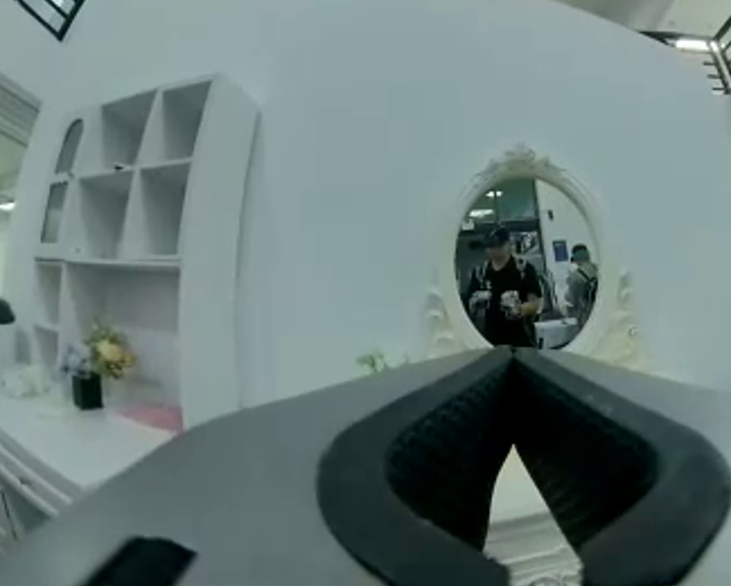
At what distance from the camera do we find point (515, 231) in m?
0.96

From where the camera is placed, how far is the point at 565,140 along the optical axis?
0.90 metres

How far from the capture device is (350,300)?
3.693 ft

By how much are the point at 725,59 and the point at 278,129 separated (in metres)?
4.76

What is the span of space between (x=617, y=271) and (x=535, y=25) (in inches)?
40.74

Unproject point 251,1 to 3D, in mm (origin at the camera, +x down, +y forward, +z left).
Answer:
(-1362, 1387, 706)

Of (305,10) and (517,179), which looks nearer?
(517,179)

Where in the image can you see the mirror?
(529, 264)

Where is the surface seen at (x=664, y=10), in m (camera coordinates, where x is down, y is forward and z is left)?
(-4.259, 2.576, -4.330)

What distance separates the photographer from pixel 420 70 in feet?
3.54

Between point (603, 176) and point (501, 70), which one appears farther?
point (501, 70)

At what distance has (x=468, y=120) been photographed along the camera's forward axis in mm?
1012

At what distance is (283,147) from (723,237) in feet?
5.37

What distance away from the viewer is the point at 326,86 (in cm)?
120.0

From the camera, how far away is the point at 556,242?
924mm

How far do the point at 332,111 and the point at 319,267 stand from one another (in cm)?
56.7

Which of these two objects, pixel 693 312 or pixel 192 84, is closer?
pixel 693 312

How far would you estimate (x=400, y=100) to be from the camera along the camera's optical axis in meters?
1.10
